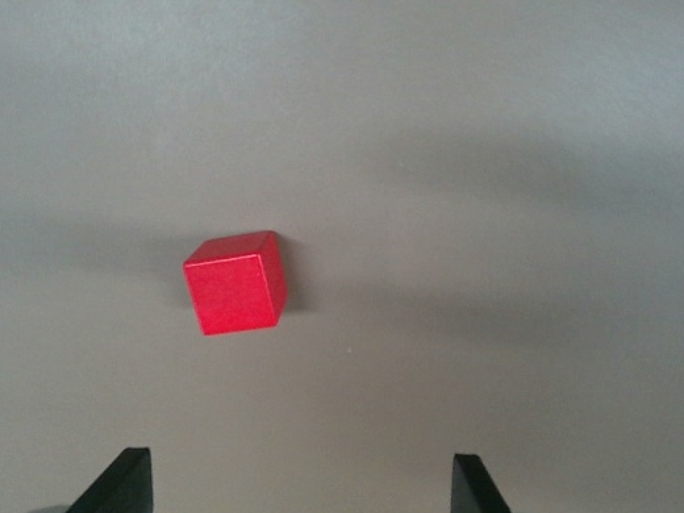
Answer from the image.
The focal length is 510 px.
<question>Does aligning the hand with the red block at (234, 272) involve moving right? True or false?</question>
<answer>false</answer>
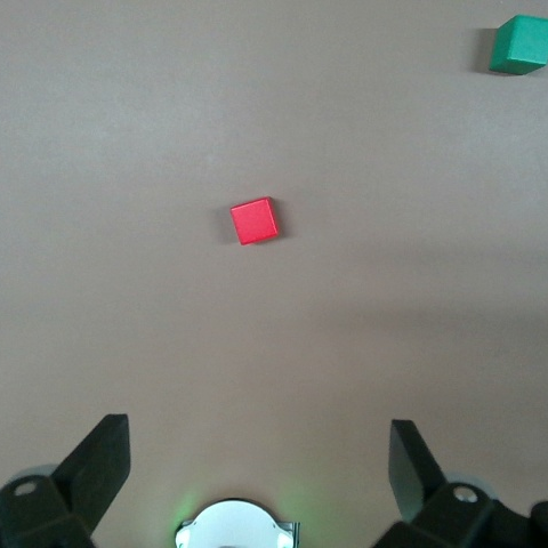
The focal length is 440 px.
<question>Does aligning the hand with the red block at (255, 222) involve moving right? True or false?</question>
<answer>false</answer>
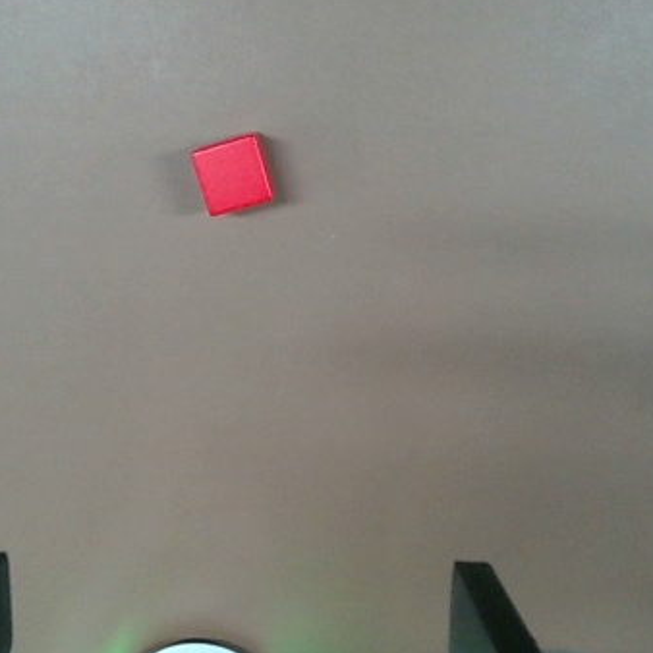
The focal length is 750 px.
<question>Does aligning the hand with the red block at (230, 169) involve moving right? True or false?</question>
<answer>false</answer>
